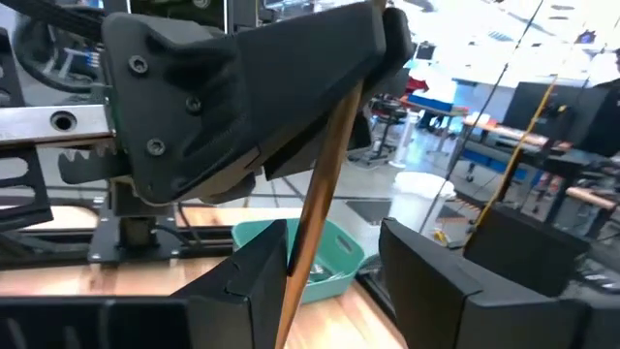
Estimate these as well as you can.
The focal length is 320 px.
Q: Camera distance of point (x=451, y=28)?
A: 175.8 in from the camera.
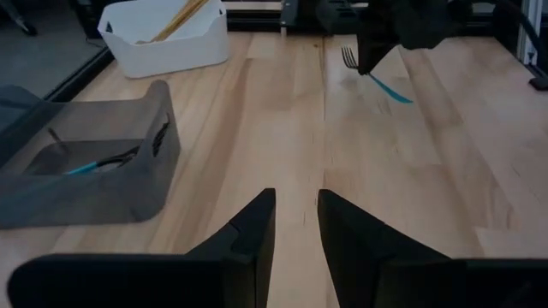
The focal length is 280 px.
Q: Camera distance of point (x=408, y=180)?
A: 11.8 in from the camera.
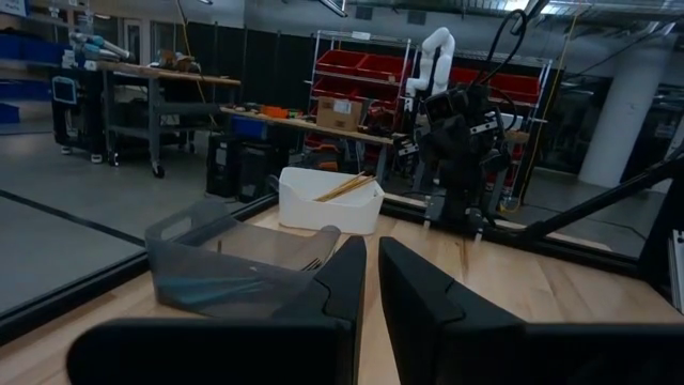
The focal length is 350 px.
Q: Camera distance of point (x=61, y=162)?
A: 128.8 in from the camera.
